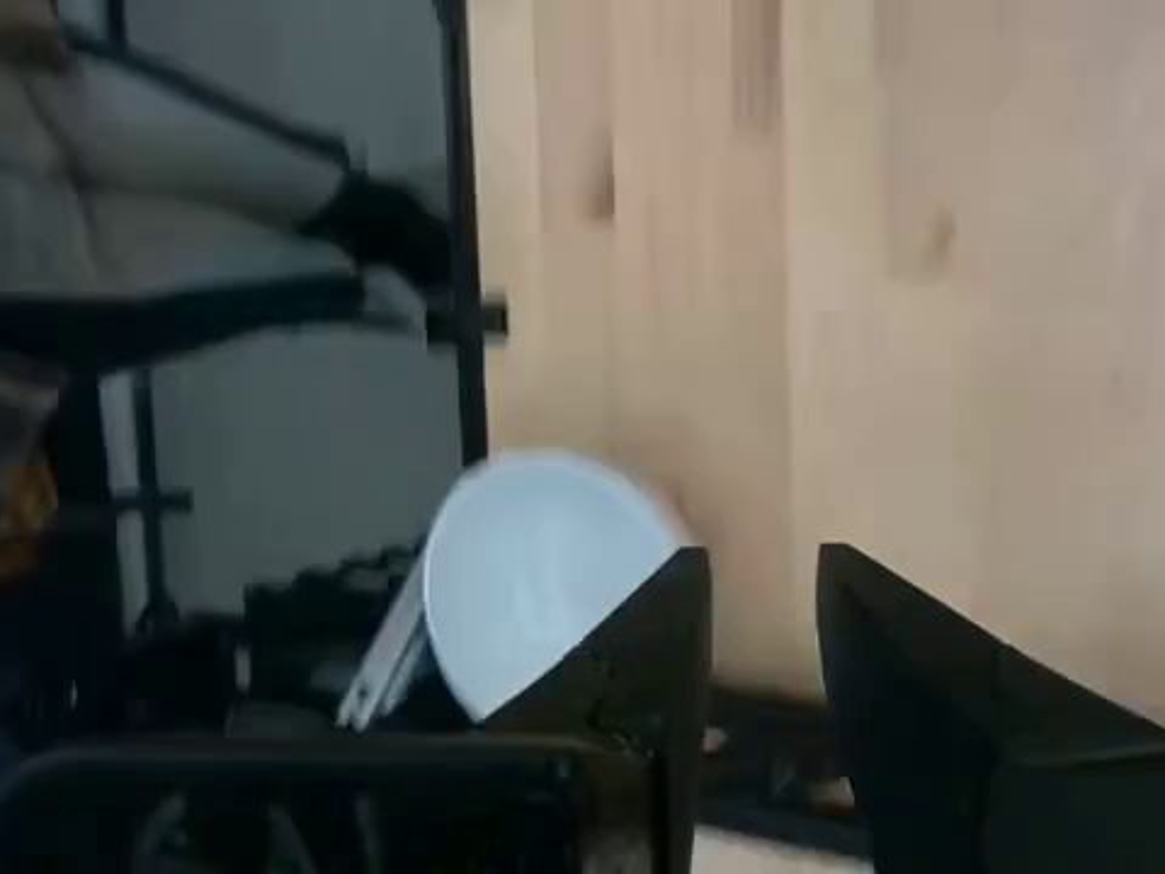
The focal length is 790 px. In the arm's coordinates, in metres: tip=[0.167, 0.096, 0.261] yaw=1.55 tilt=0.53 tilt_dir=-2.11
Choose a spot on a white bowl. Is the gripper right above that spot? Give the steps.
White bowl: at (552, 535)
Where the gripper would land: (981, 426)
Gap right in the image ≈ -0.196 m
Gap up in the image ≈ -0.060 m
Image right, in the arm's axes = (cos(yaw), sin(yaw)) = (cos(1.55), sin(1.55)) = (0.021, 1.000)
Image up, in the arm's axes = (-sin(yaw), cos(yaw)) = (-1.000, 0.021)
Move = gap right * image right + gap up * image up = -0.196 * (0.021, 1.000) + (-0.060) * (-1.000, 0.021) = (0.056, -0.197) m
New position = tip + move = (0.167, 0.096) + (0.056, -0.197) = (0.223, -0.101) m
Distance to move = sqrt(0.056^2 + (-0.197)^2) = 0.205 m
Lined up (within 0.02 m)? 0.205 >= 0.02, so no
